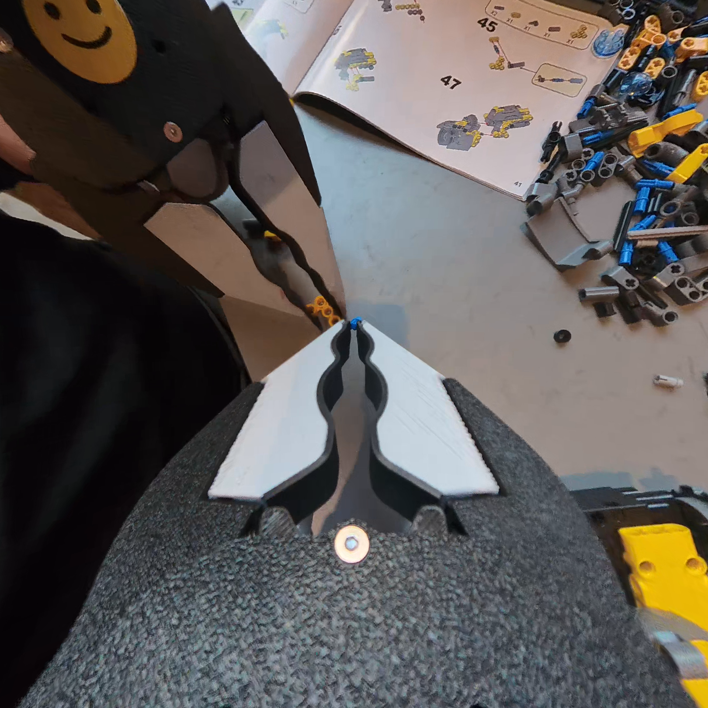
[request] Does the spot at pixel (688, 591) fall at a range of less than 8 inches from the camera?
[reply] yep
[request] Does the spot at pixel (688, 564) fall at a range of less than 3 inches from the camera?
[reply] nope
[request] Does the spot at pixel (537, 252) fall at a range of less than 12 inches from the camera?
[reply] yep
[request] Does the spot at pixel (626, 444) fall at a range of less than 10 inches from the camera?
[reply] yep
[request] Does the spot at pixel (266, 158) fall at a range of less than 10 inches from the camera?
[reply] yep
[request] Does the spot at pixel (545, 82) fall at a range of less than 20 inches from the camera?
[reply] yep
